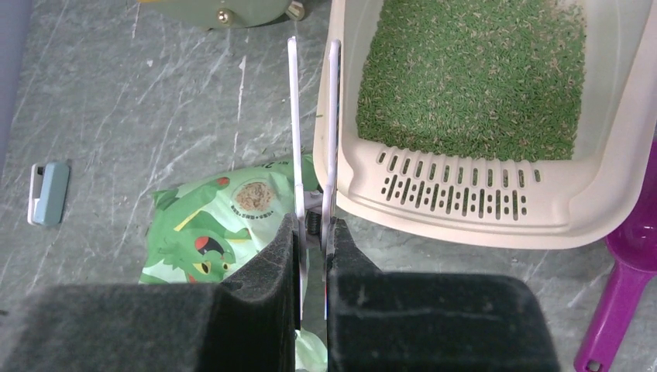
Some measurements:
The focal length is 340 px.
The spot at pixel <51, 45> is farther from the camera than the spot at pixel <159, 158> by 11.3 cm.
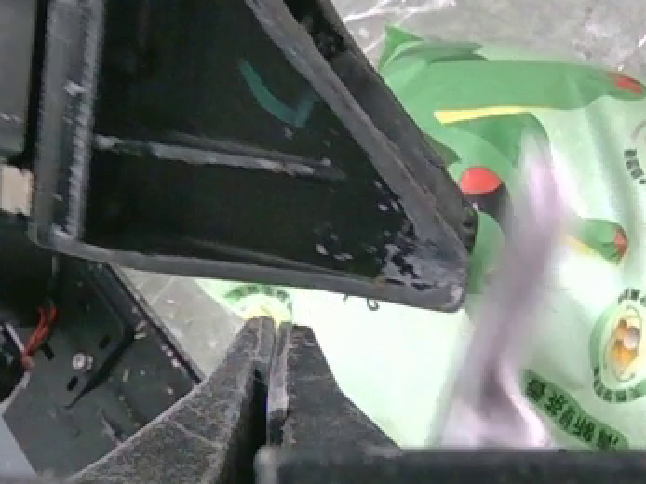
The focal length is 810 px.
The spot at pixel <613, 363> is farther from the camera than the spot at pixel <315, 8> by 7.6 cm.
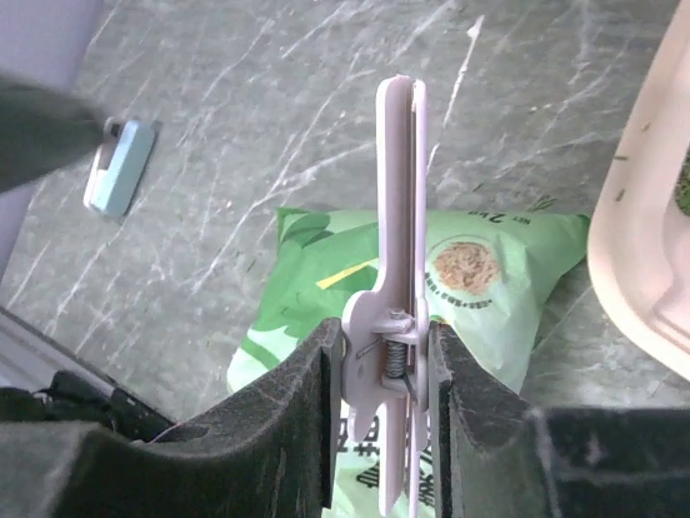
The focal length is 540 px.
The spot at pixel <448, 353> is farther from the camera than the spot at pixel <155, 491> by 6.9 cm.
